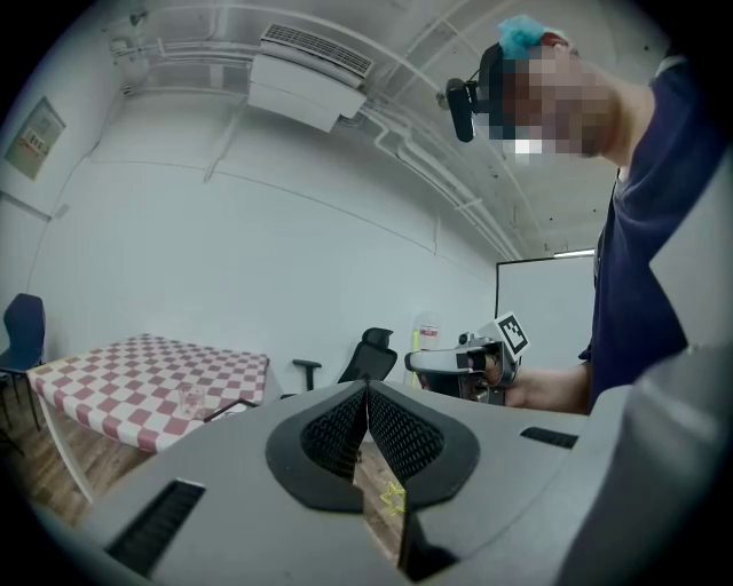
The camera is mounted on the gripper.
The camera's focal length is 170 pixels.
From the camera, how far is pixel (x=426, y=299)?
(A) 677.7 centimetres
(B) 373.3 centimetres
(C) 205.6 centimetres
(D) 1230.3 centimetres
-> (C)
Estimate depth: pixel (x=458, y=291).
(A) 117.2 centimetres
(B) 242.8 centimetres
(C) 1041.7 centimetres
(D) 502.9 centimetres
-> (B)
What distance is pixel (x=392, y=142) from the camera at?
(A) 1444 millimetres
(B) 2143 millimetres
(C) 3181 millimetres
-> (A)
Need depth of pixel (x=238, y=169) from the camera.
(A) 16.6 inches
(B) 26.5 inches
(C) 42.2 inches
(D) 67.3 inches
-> (C)
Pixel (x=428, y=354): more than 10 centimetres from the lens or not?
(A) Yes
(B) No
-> (A)
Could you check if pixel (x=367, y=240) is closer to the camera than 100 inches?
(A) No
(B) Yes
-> (B)
